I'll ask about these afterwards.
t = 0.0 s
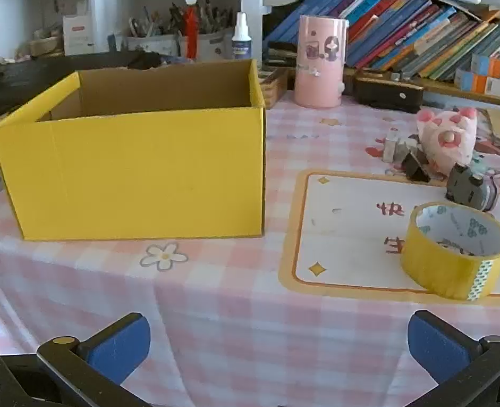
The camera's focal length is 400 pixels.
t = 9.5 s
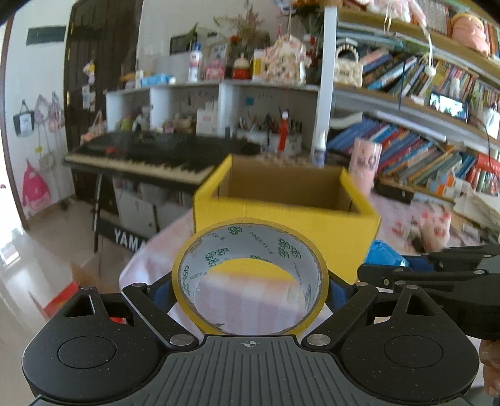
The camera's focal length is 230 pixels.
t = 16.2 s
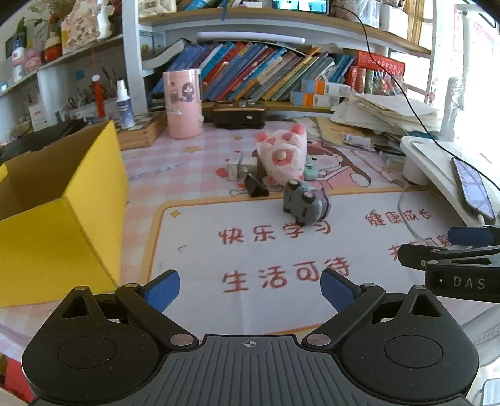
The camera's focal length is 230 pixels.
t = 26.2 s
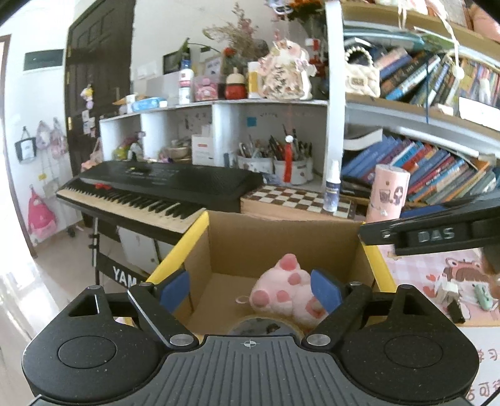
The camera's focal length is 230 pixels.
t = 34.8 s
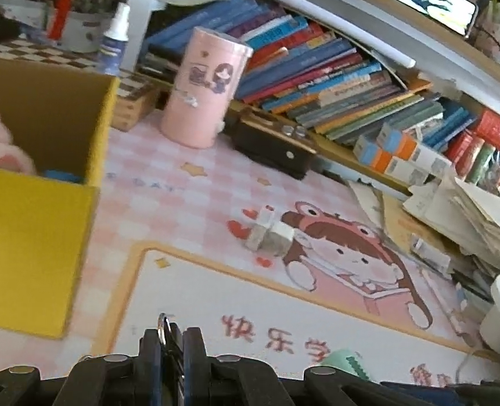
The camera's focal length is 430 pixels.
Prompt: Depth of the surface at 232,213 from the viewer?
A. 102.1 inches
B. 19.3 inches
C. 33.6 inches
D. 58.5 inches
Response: B. 19.3 inches

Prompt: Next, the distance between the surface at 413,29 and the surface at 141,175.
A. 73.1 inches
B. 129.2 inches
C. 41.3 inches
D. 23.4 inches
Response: D. 23.4 inches

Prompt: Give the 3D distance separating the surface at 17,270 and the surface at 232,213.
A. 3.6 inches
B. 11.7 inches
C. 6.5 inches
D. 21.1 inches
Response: B. 11.7 inches

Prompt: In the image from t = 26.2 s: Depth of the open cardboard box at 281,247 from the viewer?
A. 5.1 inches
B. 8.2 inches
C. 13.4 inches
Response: C. 13.4 inches

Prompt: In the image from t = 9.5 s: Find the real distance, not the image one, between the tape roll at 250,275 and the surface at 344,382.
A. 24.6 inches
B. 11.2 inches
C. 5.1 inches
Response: B. 11.2 inches

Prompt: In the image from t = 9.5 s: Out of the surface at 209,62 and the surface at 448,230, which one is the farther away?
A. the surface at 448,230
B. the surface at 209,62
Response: B. the surface at 209,62

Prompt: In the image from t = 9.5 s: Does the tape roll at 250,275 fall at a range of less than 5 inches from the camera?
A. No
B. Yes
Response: A. No

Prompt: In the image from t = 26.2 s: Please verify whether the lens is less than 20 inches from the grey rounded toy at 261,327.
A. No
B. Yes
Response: B. Yes

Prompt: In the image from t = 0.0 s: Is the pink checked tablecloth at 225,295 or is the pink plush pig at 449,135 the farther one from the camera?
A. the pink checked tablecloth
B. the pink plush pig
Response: B. the pink plush pig

